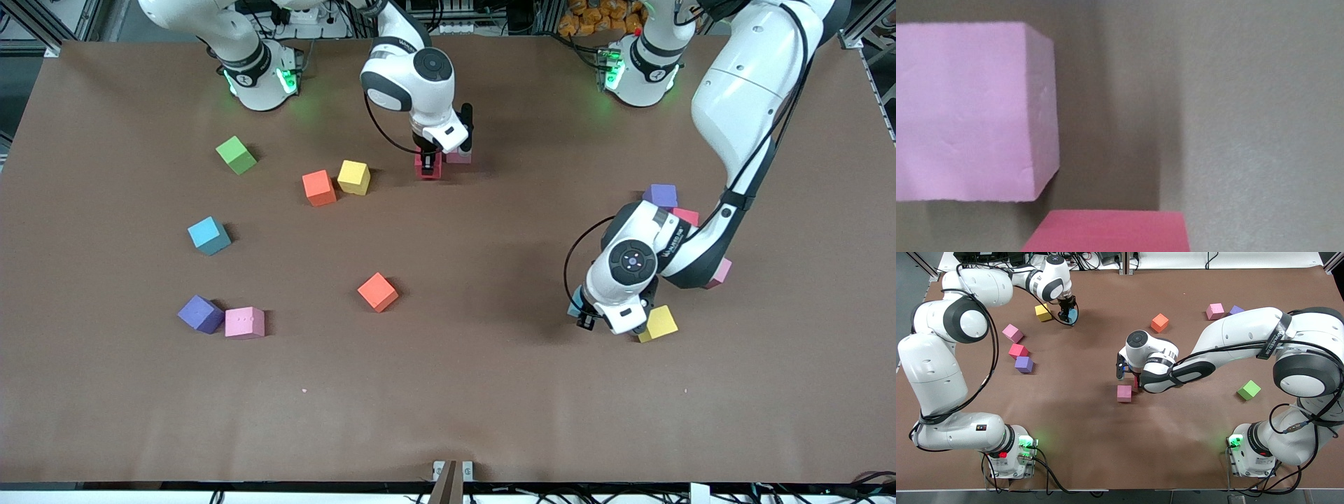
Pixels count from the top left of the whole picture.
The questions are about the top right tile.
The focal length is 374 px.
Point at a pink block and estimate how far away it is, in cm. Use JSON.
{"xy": [951, 110], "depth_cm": 13.1}
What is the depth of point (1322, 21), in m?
0.176
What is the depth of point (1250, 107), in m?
0.186
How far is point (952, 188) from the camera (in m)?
0.136
